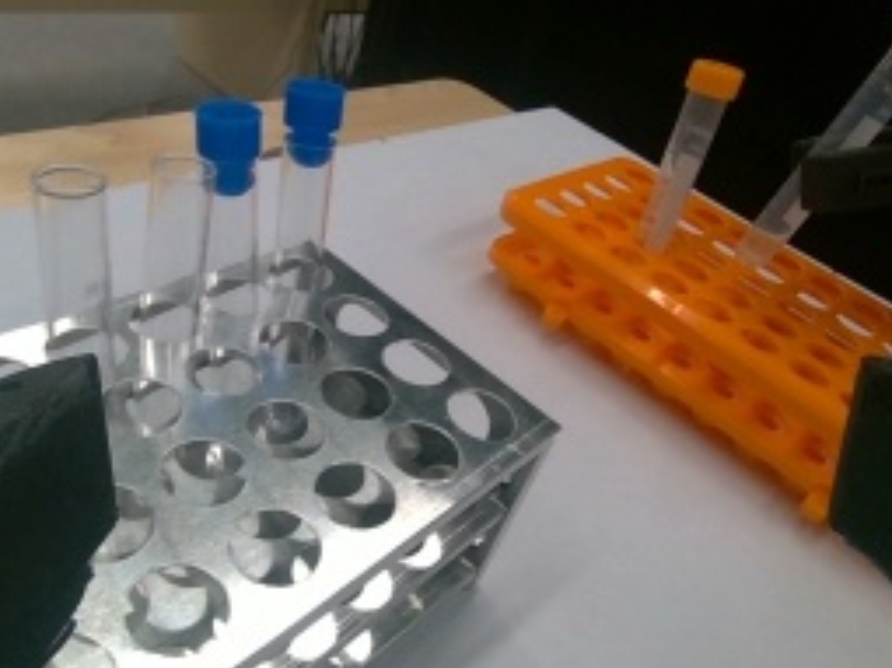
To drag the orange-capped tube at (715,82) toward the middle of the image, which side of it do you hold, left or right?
left
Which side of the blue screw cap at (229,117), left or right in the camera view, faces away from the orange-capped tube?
left
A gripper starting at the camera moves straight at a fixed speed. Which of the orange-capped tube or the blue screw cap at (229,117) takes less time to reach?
the blue screw cap
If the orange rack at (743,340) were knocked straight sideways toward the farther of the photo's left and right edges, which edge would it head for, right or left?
left
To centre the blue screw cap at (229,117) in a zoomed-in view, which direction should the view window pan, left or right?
left
